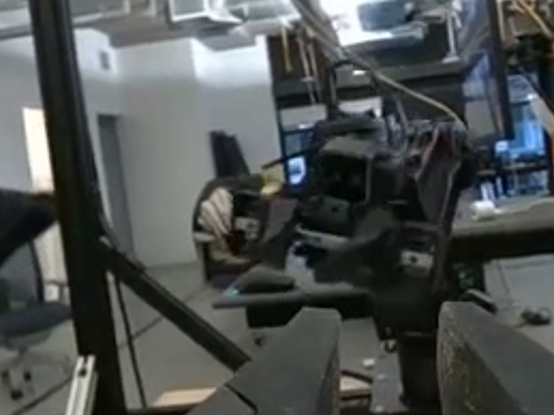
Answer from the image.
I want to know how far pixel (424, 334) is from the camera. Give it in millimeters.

737 mm.

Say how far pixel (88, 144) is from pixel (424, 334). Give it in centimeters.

43.0 cm.

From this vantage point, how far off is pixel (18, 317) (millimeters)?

3939 mm.

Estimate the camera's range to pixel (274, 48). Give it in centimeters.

538.5 cm.

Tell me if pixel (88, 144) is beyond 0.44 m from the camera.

Yes.

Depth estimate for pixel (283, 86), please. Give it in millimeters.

5368 mm.

